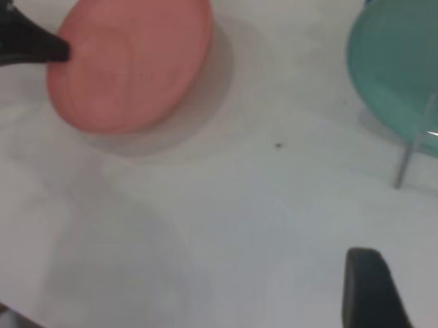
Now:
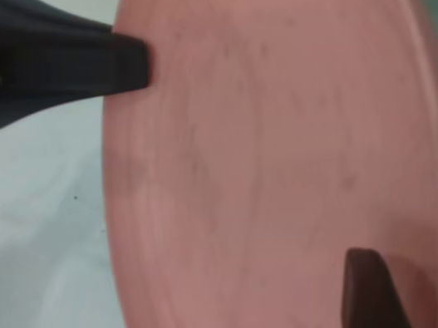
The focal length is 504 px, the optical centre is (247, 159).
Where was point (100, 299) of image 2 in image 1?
[33, 240]
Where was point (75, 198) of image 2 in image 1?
[14, 156]
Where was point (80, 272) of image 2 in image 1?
[12, 218]
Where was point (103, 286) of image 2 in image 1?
[38, 230]
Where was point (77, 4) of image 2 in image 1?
[37, 0]
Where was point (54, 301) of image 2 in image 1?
out of view
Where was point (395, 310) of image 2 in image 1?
on the gripper
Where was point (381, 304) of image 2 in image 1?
on the gripper
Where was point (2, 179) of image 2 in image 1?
out of view
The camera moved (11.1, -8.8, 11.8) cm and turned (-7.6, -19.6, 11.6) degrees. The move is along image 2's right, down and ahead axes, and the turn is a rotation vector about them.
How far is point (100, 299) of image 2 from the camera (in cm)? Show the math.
Same point in image 1: (33, 240)
Lens distortion: small
Corrected for the turn = (33, 240) rotated by (7.6, 19.6, -11.6) degrees = (230, 190)
Shift in x = 230 − 100 = 130 px
Pixels from centre = 230 − 247 = -17 px
Depth = (focal length × move right − pixels from centre × move ahead) ÷ shift = (504 × 11.1 − (-17) × 11.8) ÷ 130 = (5594.4 − (-200.6)) ÷ 130 = 5795 ÷ 130 = 44.6 cm
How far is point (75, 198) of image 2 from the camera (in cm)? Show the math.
Same point in image 1: (14, 156)
Lens distortion: small
Corrected for the turn = (14, 156) rotated by (7.6, 19.6, -11.6) degrees = (197, 118)
Shift in x = 197 − 75 = 122 px
Pixels from centre = 197 − 247 = -50 px
Depth = (focal length × move right − pixels from centre × move ahead) ÷ shift = (504 × 11.1 − (-50) × 11.8) ÷ 122 = (5594.4 − (-590)) ÷ 122 = 6184.4 ÷ 122 = 50.7 cm
